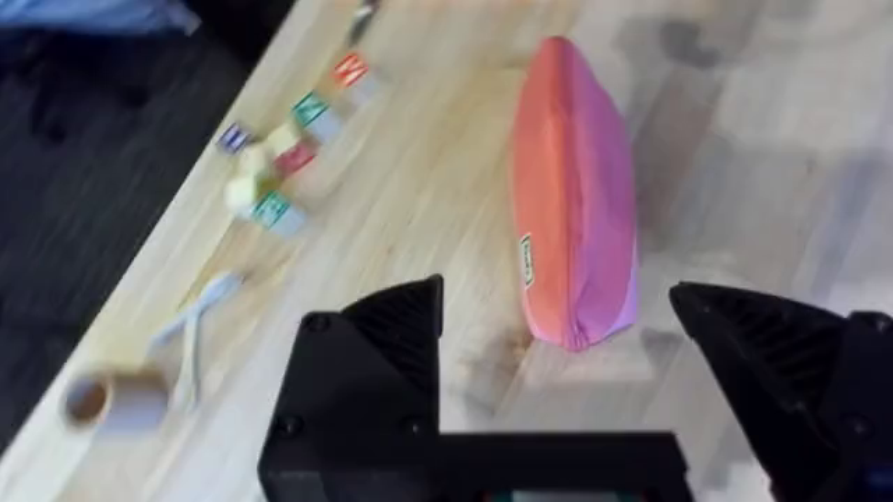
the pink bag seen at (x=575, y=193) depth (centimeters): 32.4
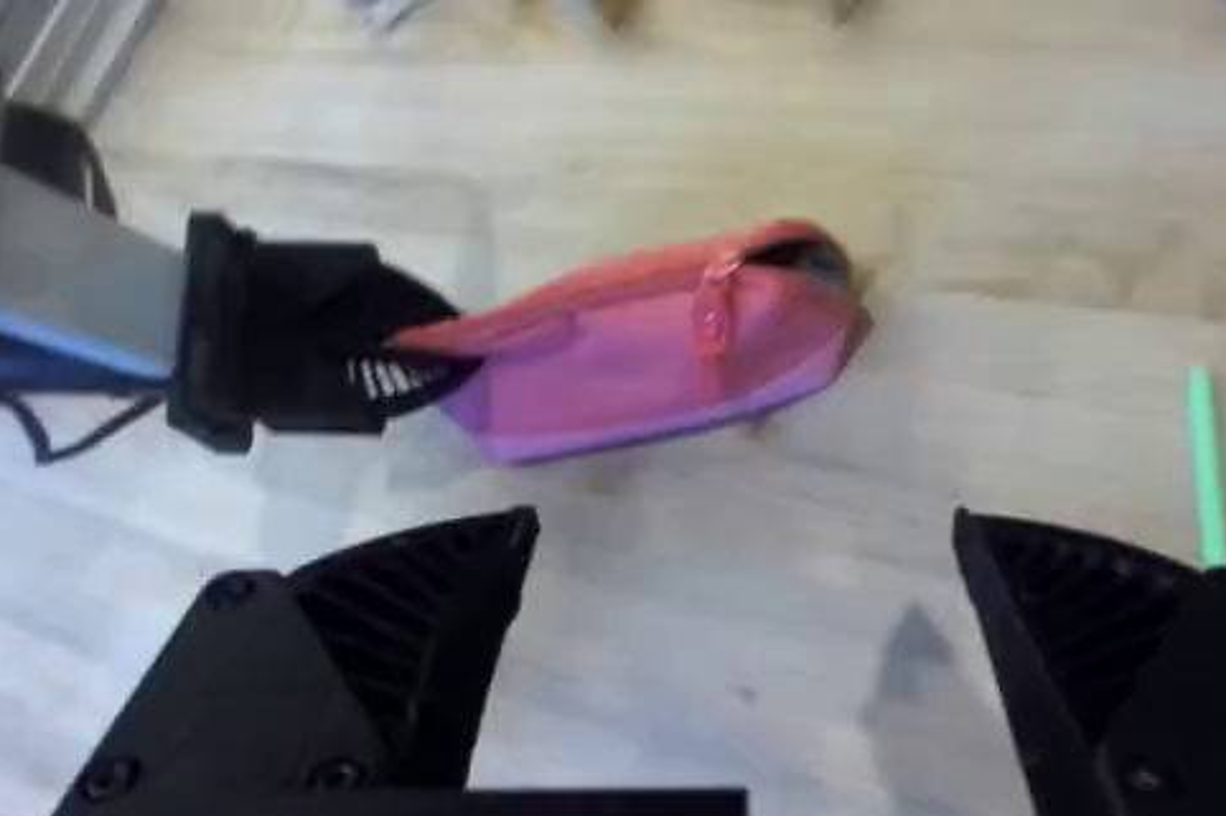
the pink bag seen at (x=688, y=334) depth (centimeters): 41.7
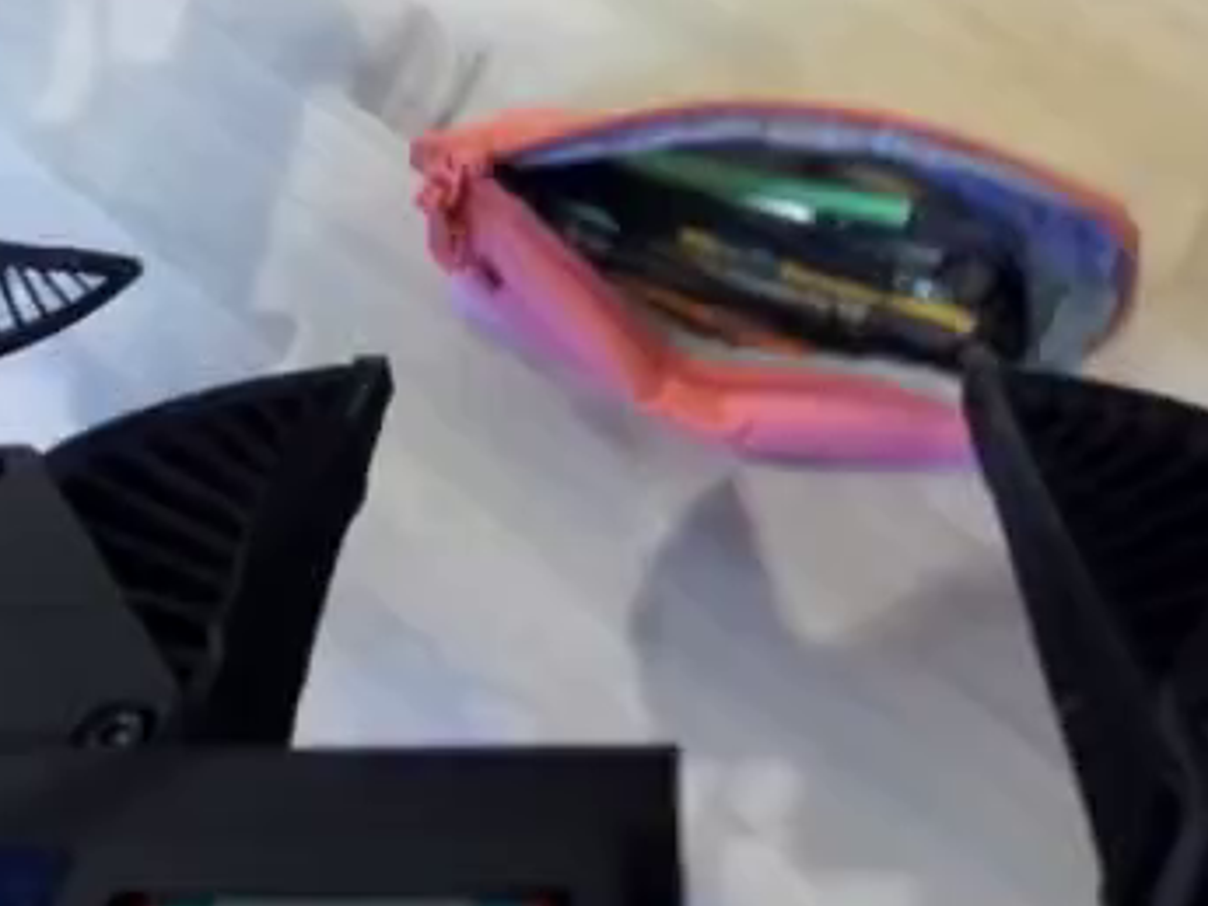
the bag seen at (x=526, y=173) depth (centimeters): 39.4
